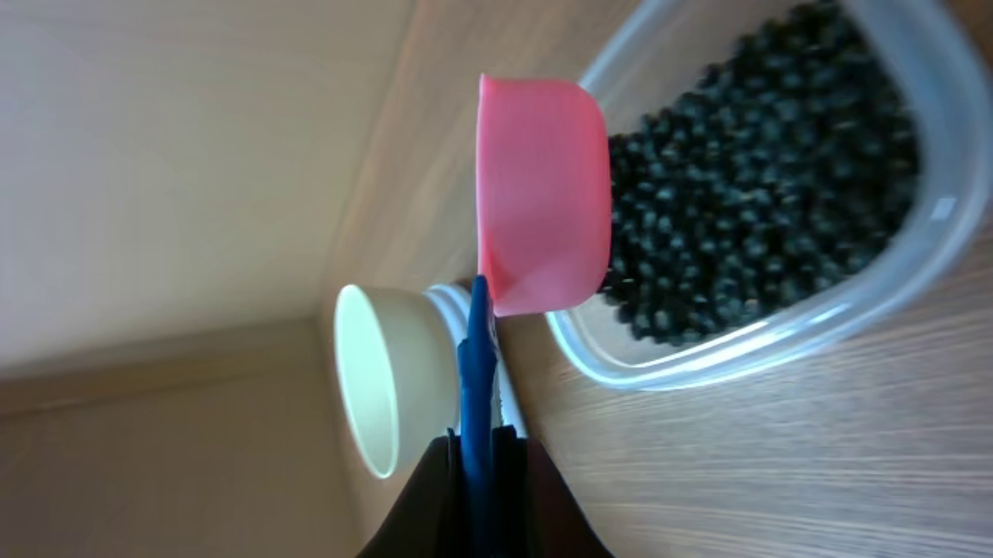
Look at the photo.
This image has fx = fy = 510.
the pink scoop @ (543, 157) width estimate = 3.5 centimeters
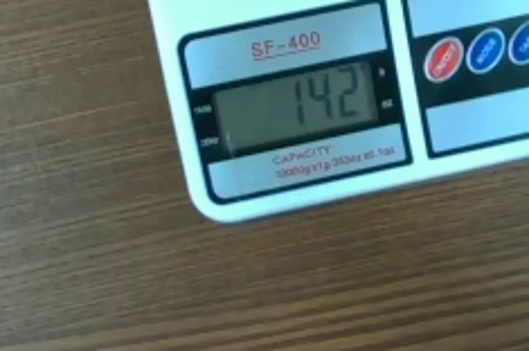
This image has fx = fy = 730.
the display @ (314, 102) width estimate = 2.1 centimeters
